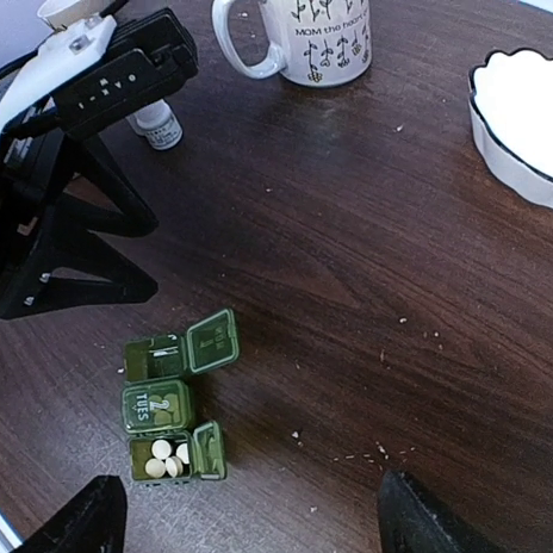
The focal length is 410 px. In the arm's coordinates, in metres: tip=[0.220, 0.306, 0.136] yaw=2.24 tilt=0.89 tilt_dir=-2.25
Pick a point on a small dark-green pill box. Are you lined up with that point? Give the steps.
Small dark-green pill box: pixel (171, 411)
Going straight down, the gripper lands at: (312, 478)
Offset right in the image: about -0.073 m
Offset up in the image: about 0.038 m
Image right, in the arm's axes = (cos(yaw), sin(yaw)) = (cos(2.24), sin(2.24)) = (-0.620, 0.784)
Image up, in the arm's axes = (-sin(yaw), cos(yaw)) = (-0.784, -0.620)
Move = offset right * image right + offset up * image up = -0.073 * (-0.620, 0.784) + 0.038 * (-0.784, -0.620) = (0.015, -0.081) m
New position = tip + move = (0.220, 0.306) + (0.015, -0.081) = (0.235, 0.225) m
Distance to move = sqrt(0.015^2 + (-0.081)^2) = 0.082 m
Lined up (within 0.02 m)? 0.082 >= 0.02, so no
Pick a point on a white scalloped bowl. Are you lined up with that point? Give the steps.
White scalloped bowl: pixel (550, 119)
Going straight down, the gripper lands at: (312, 478)
Offset right in the image: about 0.217 m
Offset up in the image: about 0.225 m
Image right, in the arm's axes = (cos(yaw), sin(yaw)) = (cos(2.24), sin(2.24)) = (-0.620, 0.784)
Image up, in the arm's axes = (-sin(yaw), cos(yaw)) = (-0.784, -0.620)
Move = offset right * image right + offset up * image up = 0.217 * (-0.620, 0.784) + 0.225 * (-0.784, -0.620) = (-0.311, 0.031) m
New position = tip + move = (0.220, 0.306) + (-0.311, 0.031) = (-0.091, 0.337) m
Distance to move = sqrt((-0.311)^2 + 0.031^2) = 0.313 m
Lined up (within 0.02 m)? 0.313 >= 0.02, so no
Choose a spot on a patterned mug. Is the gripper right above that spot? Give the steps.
Patterned mug: pixel (311, 36)
Going straight down, the gripper lands at: (312, 478)
Offset right in the image: about 0.036 m
Offset up in the image: about 0.288 m
Image right, in the arm's axes = (cos(yaw), sin(yaw)) = (cos(2.24), sin(2.24)) = (-0.620, 0.784)
Image up, in the arm's axes = (-sin(yaw), cos(yaw)) = (-0.784, -0.620)
Move = offset right * image right + offset up * image up = 0.036 * (-0.620, 0.784) + 0.288 * (-0.784, -0.620) = (-0.248, -0.150) m
New position = tip + move = (0.220, 0.306) + (-0.248, -0.150) = (-0.028, 0.156) m
Distance to move = sqrt((-0.248)^2 + (-0.150)^2) = 0.290 m
Lined up (within 0.02 m)? 0.290 >= 0.02, so no
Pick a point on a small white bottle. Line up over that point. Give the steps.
Small white bottle: pixel (156, 123)
Going straight down, the gripper lands at: (312, 478)
Offset right in the image: about -0.097 m
Offset up in the image: about 0.255 m
Image right, in the arm's axes = (cos(yaw), sin(yaw)) = (cos(2.24), sin(2.24)) = (-0.620, 0.784)
Image up, in the arm's axes = (-sin(yaw), cos(yaw)) = (-0.784, -0.620)
Move = offset right * image right + offset up * image up = -0.097 * (-0.620, 0.784) + 0.255 * (-0.784, -0.620) = (-0.140, -0.234) m
New position = tip + move = (0.220, 0.306) + (-0.140, -0.234) = (0.080, 0.072) m
Distance to move = sqrt((-0.140)^2 + (-0.234)^2) = 0.273 m
Lined up already (within 0.02 m)? 0.273 >= 0.02, so no
